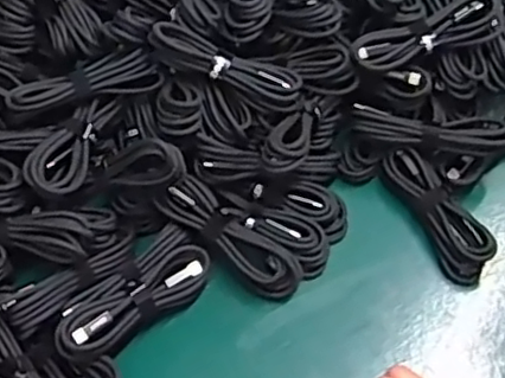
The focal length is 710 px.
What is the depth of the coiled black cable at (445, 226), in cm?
50.2
